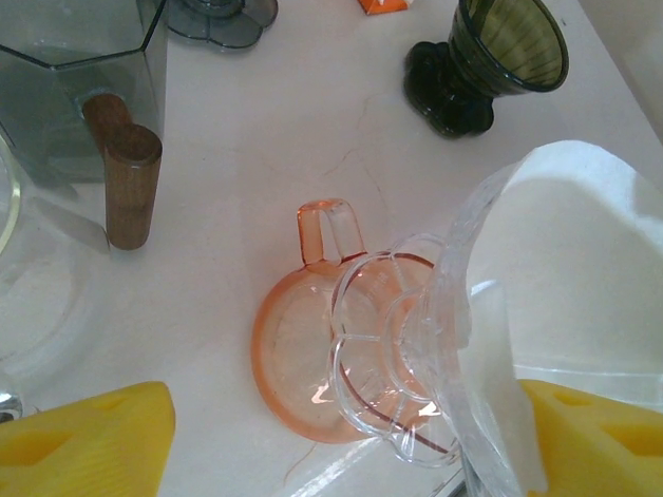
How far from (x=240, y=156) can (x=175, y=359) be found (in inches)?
5.13

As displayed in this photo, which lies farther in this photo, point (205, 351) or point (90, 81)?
point (205, 351)

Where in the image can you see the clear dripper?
[395,354]

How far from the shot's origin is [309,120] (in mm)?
300

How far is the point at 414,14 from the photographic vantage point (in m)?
0.385

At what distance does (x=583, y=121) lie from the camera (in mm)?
457

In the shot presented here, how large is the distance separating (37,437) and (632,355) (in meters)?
0.166

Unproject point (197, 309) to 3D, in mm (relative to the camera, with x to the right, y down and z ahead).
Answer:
(-75, 34, 232)

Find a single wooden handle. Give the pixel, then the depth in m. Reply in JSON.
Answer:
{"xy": [128, 185], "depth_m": 0.158}

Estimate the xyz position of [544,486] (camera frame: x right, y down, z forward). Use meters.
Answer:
(0.041, 0.046, 0.079)

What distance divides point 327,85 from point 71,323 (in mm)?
234

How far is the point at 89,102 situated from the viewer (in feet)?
0.528

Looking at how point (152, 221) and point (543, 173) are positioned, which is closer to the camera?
point (543, 173)

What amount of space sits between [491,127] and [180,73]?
27.4 centimetres

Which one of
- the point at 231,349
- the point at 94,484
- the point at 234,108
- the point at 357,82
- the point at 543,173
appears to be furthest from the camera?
the point at 357,82

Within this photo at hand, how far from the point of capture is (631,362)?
0.138 meters

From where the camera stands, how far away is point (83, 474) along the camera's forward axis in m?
0.064

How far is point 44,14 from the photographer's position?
235 millimetres

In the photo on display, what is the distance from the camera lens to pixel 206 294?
236mm
